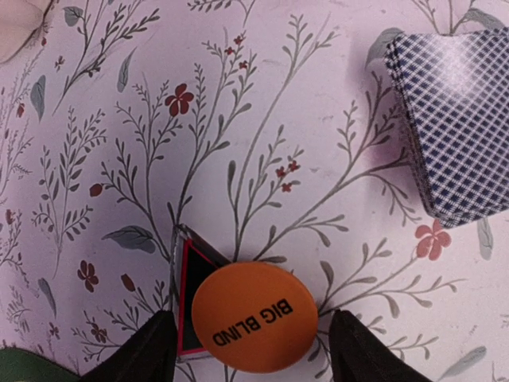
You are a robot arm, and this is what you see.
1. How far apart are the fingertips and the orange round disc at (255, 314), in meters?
That's about 0.006 meters.
